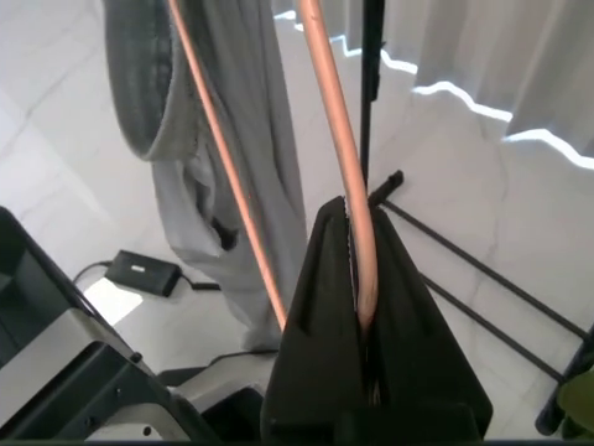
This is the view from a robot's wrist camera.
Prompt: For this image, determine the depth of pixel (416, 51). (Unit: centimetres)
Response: 149.1 centimetres

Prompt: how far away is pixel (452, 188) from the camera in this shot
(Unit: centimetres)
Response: 129.6 centimetres

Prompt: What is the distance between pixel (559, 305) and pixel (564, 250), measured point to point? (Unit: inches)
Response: 7.1 inches

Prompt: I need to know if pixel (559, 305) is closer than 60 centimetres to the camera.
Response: no

